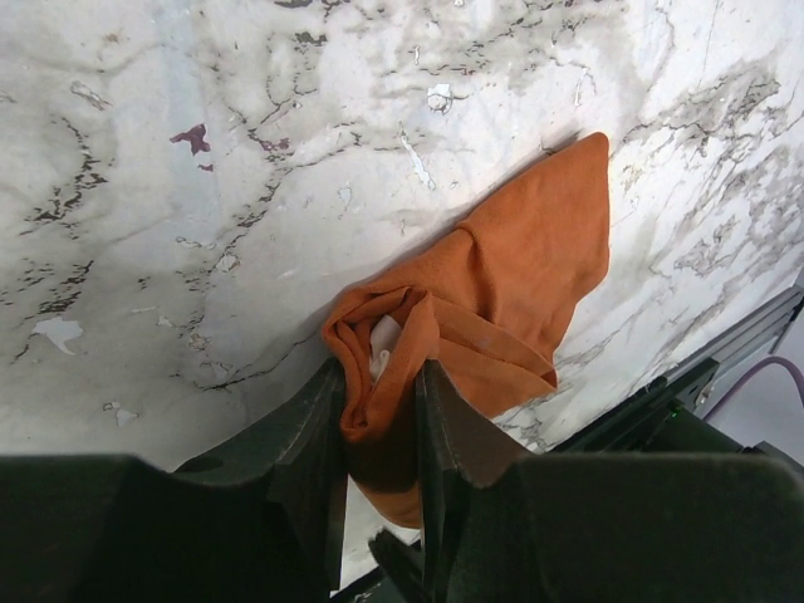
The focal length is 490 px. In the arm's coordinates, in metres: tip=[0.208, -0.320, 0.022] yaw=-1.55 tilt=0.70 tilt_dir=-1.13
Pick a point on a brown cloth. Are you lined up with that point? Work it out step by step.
Brown cloth: pixel (484, 304)
Going straight down, the gripper lands at: (364, 351)
Gap right in the image ≈ 0.041 m
Gap up in the image ≈ 0.007 m
Image right, in the arm's axes = (cos(yaw), sin(yaw)) = (cos(-1.55), sin(-1.55)) = (0.021, -1.000)
Image up, in the arm's axes = (-sin(yaw), cos(yaw)) = (1.000, 0.021)
Move = gap right × image right + gap up × image up = 0.041 × (0.021, -1.000) + 0.007 × (1.000, 0.021) = (0.008, -0.041) m
Goal = tip + move = (0.208, -0.320) + (0.008, -0.041) = (0.216, -0.361) m
Length of the move = √(0.008² + (-0.041)²) = 0.042 m
Lined up (within 0.02 m)? 0.042 ≥ 0.02, so no
